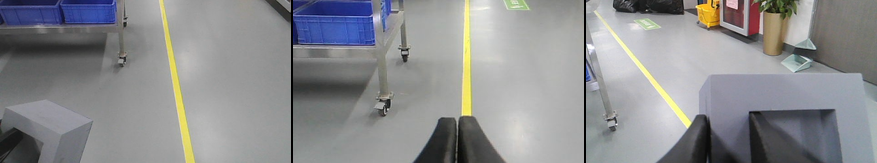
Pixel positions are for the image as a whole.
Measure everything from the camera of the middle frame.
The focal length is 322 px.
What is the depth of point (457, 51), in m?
2.69
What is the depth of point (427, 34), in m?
3.06
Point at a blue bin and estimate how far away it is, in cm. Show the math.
Pixel: (339, 21)
Endpoints: (295, 22), (372, 22)
Span in pixels = 372 - 295 = 77 px
Physical span ≈ 40.9 cm
Distance from the camera = focal length × physical span / span in pixels = 322 × 40.9 / 77 = 171.0 cm
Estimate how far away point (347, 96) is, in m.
2.02
